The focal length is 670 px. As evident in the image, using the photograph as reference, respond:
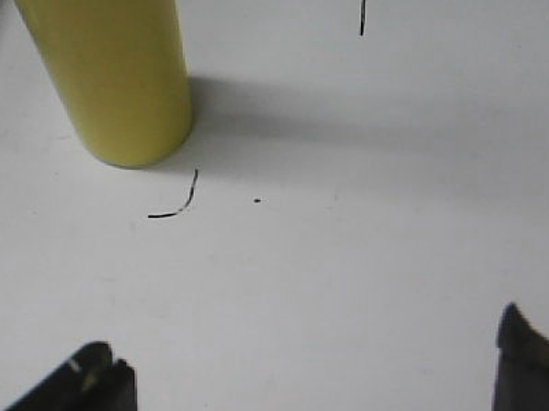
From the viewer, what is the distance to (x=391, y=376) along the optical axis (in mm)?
319

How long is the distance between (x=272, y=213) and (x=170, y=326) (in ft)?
0.26

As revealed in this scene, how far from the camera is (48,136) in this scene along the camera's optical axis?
1.217ft

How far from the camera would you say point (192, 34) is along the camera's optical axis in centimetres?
40.5

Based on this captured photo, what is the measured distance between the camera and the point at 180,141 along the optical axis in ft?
1.21

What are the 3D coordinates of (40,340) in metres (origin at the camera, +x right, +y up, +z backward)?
(-0.110, -0.063, -0.324)

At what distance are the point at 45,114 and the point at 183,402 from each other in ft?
0.57

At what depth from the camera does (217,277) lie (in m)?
0.34

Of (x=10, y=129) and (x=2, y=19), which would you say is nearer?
(x=10, y=129)

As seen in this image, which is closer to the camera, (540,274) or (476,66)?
(540,274)

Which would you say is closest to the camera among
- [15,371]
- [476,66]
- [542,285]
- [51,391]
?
[51,391]

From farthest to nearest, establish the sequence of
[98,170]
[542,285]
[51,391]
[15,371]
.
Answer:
[98,170]
[542,285]
[15,371]
[51,391]

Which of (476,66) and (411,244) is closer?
(411,244)

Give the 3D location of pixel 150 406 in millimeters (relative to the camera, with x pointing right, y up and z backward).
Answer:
(-56, -92, -312)

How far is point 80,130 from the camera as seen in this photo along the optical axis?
1.138 feet

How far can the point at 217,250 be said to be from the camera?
346 millimetres

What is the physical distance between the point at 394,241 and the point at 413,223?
0.049 ft

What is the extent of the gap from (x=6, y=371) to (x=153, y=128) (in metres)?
0.13

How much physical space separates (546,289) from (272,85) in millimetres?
186

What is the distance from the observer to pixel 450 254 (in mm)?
347

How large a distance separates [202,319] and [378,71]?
17.9 centimetres

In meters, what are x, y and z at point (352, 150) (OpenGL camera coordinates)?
(0.043, 0.031, -0.374)

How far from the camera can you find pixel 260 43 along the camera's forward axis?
1.325 ft
